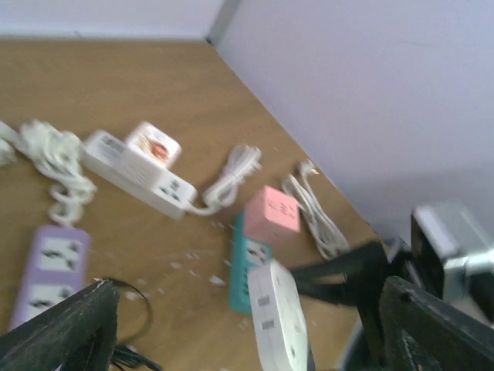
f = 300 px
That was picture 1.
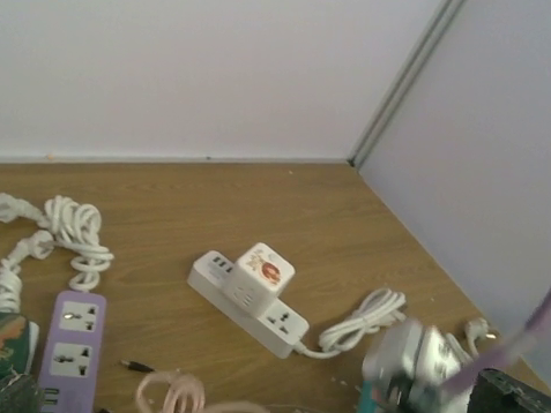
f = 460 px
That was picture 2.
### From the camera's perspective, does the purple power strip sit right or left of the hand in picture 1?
left

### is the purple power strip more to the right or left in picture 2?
left

